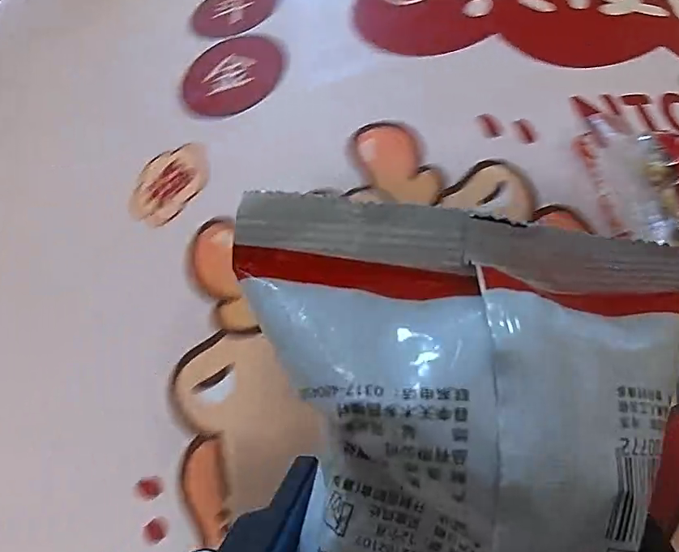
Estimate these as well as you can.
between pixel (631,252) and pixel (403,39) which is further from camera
Pixel (403,39)
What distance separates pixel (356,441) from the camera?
73mm
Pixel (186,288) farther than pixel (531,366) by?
111mm
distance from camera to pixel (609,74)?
203mm
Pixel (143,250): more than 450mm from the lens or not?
Nope
